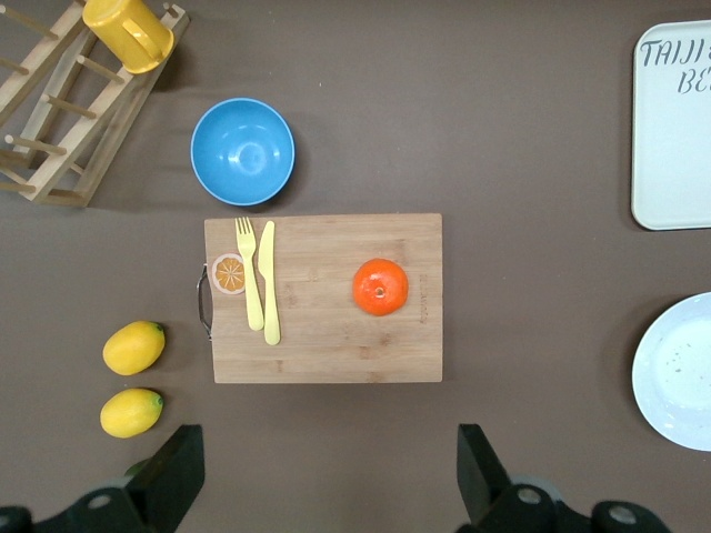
Is the gap between the gripper fingertips and the wooden cutting board seen at (334, 343) at most 0.2 meters, measured in a straight line?
no
In camera-relative terms, what left/right, up/down and forward/back movement carries the orange seen at (381, 285) to the position of the wooden cutting board seen at (334, 343)? In meters, please. Roughly is fine. Positive means left and down and forward.
(0.06, 0.08, 0.07)
